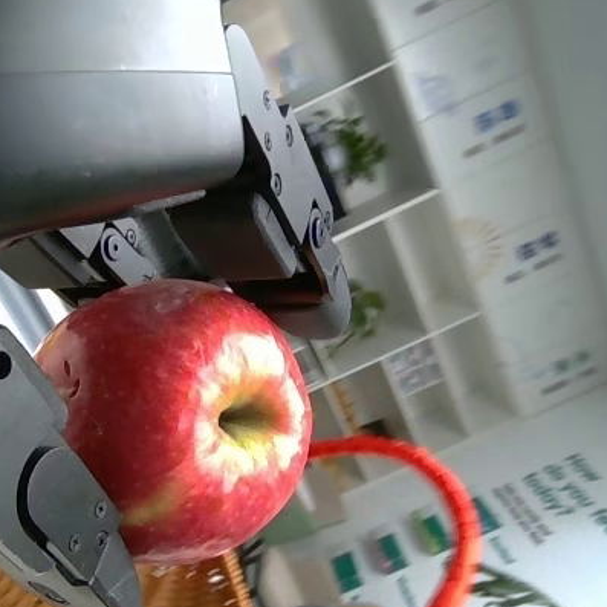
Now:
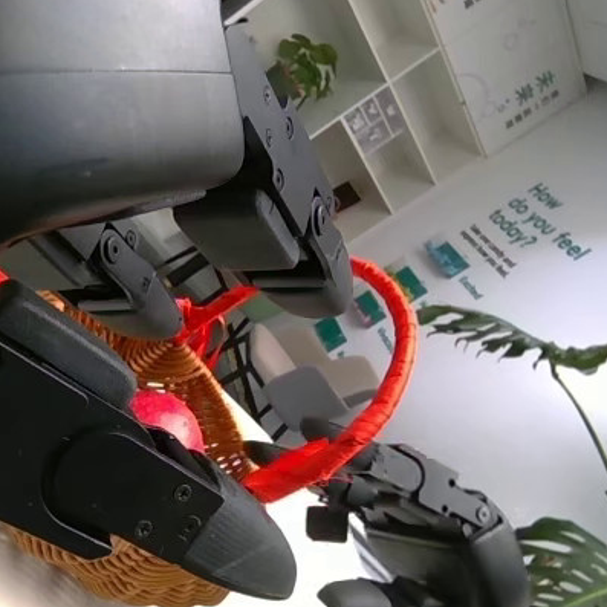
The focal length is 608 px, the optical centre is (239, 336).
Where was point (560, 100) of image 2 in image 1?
[596, 377]
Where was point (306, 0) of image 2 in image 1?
[363, 254]
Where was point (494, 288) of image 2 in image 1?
[528, 554]
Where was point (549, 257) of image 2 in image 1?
[587, 531]
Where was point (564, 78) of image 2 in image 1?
[600, 359]
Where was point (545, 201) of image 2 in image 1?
[581, 472]
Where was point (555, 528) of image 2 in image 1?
out of view
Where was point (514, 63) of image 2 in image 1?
[552, 337]
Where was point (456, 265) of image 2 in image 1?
[487, 523]
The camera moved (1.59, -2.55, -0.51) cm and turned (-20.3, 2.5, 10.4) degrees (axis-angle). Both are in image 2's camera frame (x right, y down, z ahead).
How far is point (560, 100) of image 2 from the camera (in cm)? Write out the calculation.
Match in image 1: (596, 377)
Lens distortion: small
Without the rotation = (596, 377) rotated by (20.3, -2.5, -10.4) degrees = (562, 93)
Parallax in y = 93 - 100 = -7 px, too small to triangulate
Estimated depth ≈ 372.8 cm
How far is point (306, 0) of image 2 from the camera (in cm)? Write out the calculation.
Match in image 1: (363, 254)
Lens distortion: small
Without the rotation = (363, 254) rotated by (20.3, -2.5, -10.4) degrees = (309, -7)
Parallax in y = -7 - 0 = -7 px, too small to triangulate
Estimated depth ≈ 351.6 cm
